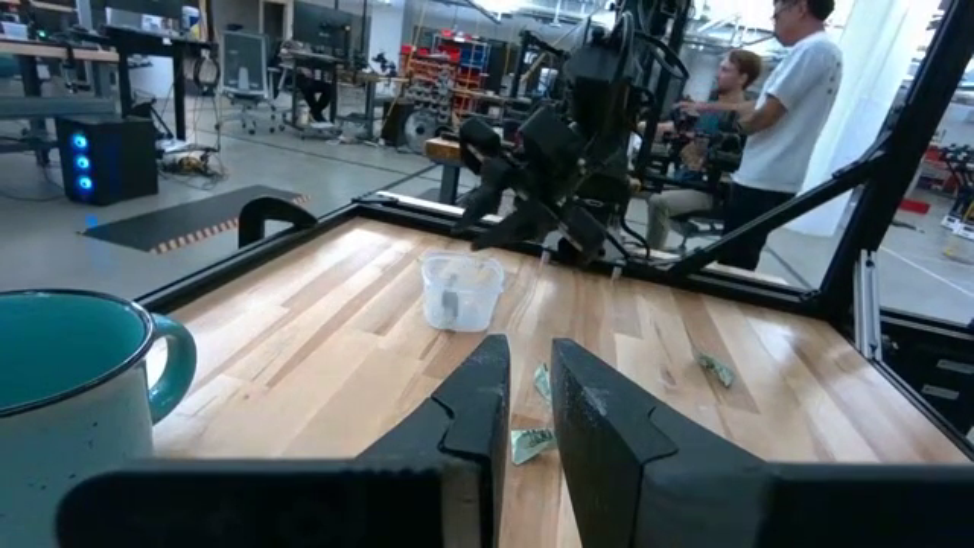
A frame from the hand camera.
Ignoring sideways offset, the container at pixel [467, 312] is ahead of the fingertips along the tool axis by 36 cm.
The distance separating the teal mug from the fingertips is 22 cm.
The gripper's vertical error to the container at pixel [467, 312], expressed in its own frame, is 15 cm down.
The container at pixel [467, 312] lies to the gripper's left.
